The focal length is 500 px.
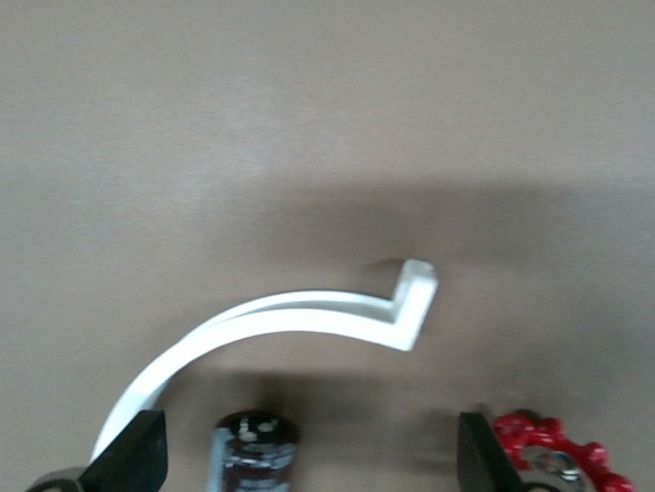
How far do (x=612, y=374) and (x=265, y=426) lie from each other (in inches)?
5.12

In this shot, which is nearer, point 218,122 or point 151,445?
point 151,445

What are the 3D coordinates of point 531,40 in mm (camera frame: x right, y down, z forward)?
(72, -72, 172)

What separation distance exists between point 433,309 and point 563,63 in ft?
0.324

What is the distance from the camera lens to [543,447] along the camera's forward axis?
0.163m

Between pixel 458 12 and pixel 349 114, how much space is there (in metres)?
0.052

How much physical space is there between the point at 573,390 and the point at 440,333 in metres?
0.055

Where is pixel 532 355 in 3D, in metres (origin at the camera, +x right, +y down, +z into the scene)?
(0.077, 0.041, 0.182)

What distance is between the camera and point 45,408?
19.7 cm

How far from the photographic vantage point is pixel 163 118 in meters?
0.184

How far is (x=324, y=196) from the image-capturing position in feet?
0.596

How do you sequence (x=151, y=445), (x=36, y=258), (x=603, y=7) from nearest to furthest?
(x=151, y=445), (x=603, y=7), (x=36, y=258)

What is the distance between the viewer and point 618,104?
0.171 m

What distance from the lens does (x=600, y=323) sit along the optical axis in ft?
0.586

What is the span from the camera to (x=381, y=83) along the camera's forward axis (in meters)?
0.177

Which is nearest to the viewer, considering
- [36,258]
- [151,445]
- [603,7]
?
[151,445]

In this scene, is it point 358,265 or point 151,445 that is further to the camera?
point 358,265

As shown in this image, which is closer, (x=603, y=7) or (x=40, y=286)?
(x=603, y=7)

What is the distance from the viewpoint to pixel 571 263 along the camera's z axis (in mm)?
178

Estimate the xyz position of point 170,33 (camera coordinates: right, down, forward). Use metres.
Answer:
(-0.056, -0.076, 0.181)

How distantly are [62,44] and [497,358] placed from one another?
198mm

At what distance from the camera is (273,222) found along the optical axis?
7.24 inches
